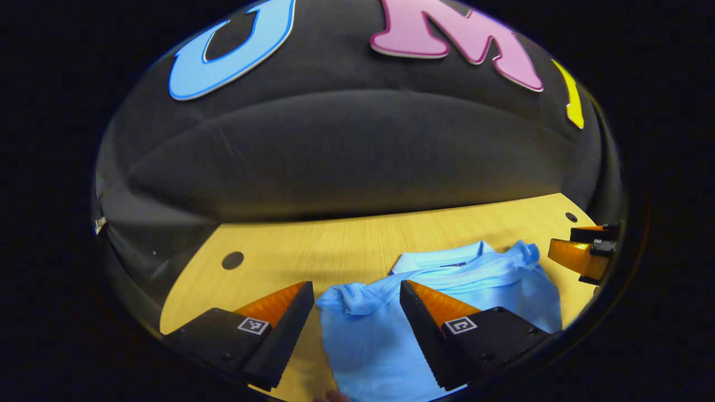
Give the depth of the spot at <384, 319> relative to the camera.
171 millimeters
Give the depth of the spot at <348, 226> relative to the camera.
351 millimeters
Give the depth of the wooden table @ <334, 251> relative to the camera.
293 millimeters
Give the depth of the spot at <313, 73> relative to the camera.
166 millimeters
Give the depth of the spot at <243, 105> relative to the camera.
181 millimeters
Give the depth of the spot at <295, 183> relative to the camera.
293 millimeters
